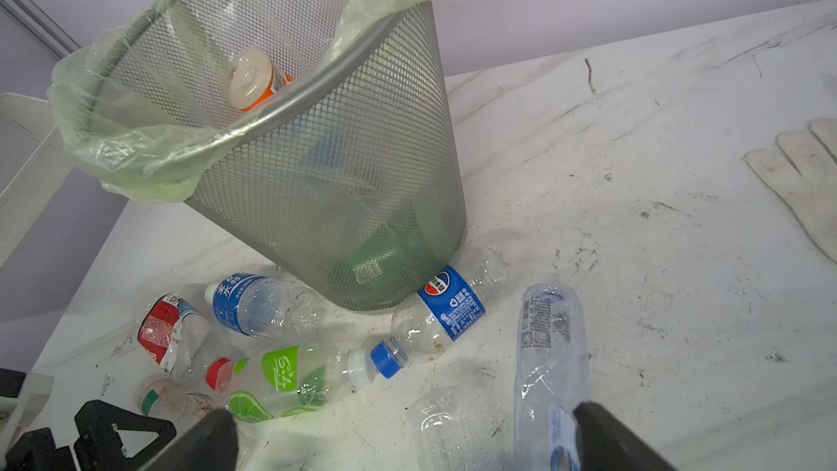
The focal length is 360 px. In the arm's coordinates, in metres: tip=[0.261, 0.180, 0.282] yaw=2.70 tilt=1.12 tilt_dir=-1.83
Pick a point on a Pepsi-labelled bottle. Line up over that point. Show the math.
Pepsi-labelled bottle: pixel (448, 308)
Going straight down, the gripper lands at: (508, 467)
Offset right in the image ~ -0.028 m
Offset up in the image ~ 0.113 m
Image right, in the arm's axes = (cos(yaw), sin(yaw)) = (cos(2.70), sin(2.70)) = (-0.904, 0.427)
Image up, in the arm's axes = (-sin(yaw), cos(yaw)) = (-0.427, -0.904)
Move = offset right * image right + offset up * image up = -0.028 * (-0.904, 0.427) + 0.113 * (-0.427, -0.904) = (-0.023, -0.114) m
Target = tip + move = (0.261, 0.180) + (-0.023, -0.114) = (0.238, 0.066) m
Distance to move = sqrt((-0.023)**2 + (-0.114)**2) = 0.116 m
Lined up to begin with (within 0.02 m)? 0.116 >= 0.02, so no
